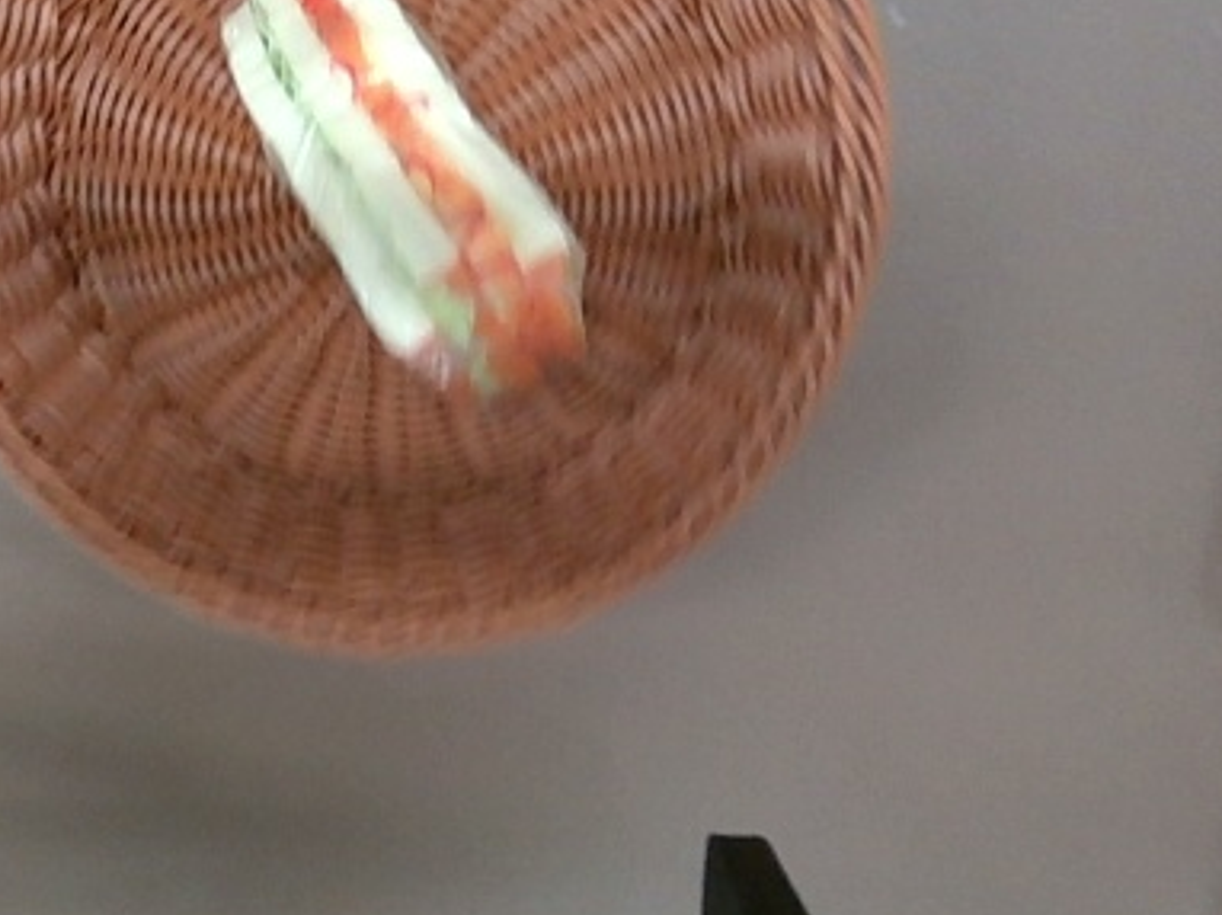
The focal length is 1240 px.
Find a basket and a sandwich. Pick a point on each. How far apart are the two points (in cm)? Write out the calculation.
Basket: at (46, 407), depth: about 40.1 cm
Sandwich: at (398, 199), depth: about 30.7 cm
Offset across the image: about 12.7 cm
Depth offset = 40.1 - 30.7 = 9.4 cm
Distance = sqrt(offset across the image^2 + depth offset^2) = sqrt(12.7^2 + 9.4^2) = 15.8 cm
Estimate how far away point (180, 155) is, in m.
0.397
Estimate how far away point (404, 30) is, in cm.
33.3
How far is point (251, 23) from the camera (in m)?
0.369
